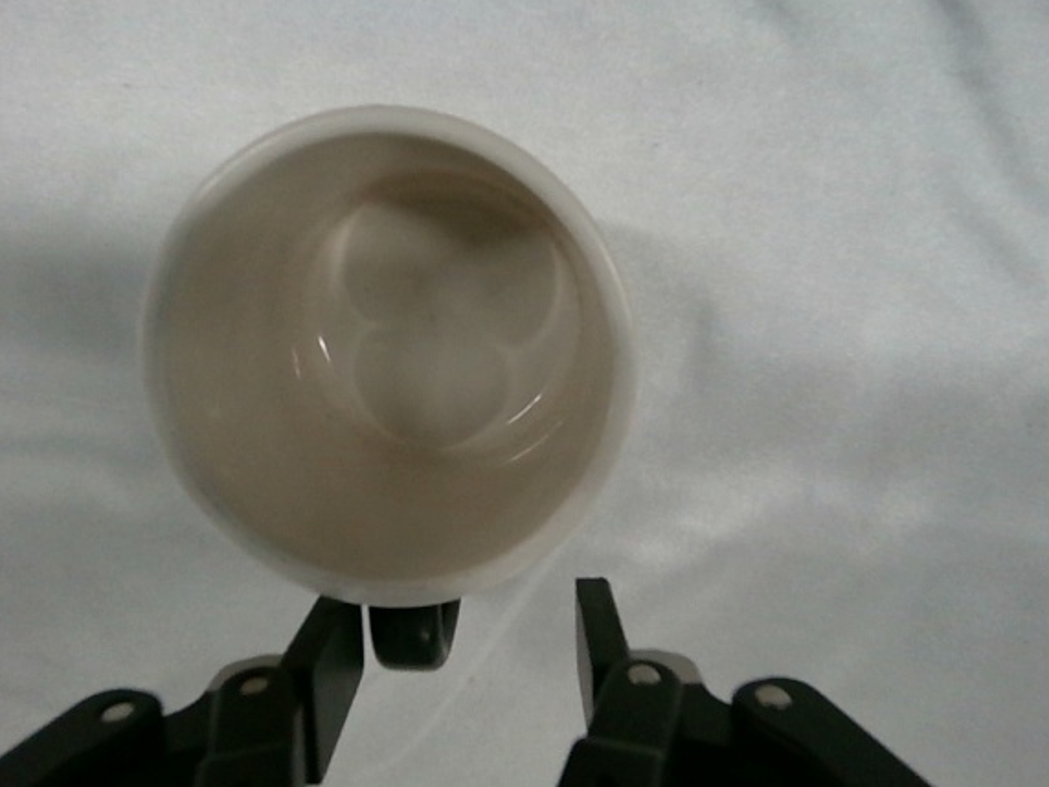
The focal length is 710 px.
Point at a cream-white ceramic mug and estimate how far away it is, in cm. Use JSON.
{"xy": [390, 344], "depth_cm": 21.7}
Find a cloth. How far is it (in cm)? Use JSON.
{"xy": [818, 120], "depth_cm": 20.6}
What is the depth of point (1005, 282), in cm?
21.1
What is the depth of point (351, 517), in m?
0.174
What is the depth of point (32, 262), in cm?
22.0
